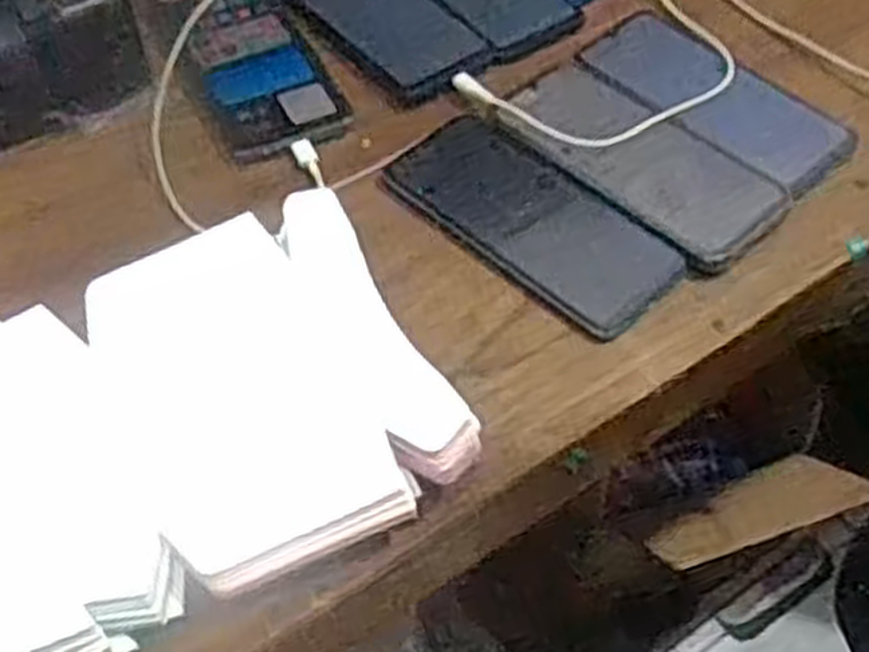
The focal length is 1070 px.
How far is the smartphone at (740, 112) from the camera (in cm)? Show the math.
Edges: (611, 32), (834, 167)
Real size across the line of sight ≈ 16.0 cm
Apparent size = √((834 − 611)² + (167 − 32)²) = 261 px
Distance = focal length × real size ÷ apparent size = 1070 × 16.0 ÷ 261 = 65.6 cm
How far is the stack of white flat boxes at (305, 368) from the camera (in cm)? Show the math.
Edges: (212, 227), (352, 545)
Real size across the line of sight ≈ 16.6 cm
Apparent size = √((352 − 212)² + (545 − 227)²) = 347 px
Distance = focal length × real size ÷ apparent size = 1070 × 16.6 ÷ 347 = 51.2 cm
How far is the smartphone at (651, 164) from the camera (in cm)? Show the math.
Edges: (536, 82), (757, 239)
Real size across the line of sight ≈ 15.9 cm
Apparent size = √((757 − 536)² + (239 − 82)²) = 271 px
Distance = focal length × real size ÷ apparent size = 1070 × 15.9 ÷ 271 = 62.8 cm
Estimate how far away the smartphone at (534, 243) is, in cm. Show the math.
Edges: (412, 149), (647, 310)
Real size across the line of sight ≈ 16.0 cm
Apparent size = √((647 − 412)² + (310 − 149)²) = 285 px
Distance = focal length × real size ÷ apparent size = 1070 × 16.0 ÷ 285 = 60.1 cm
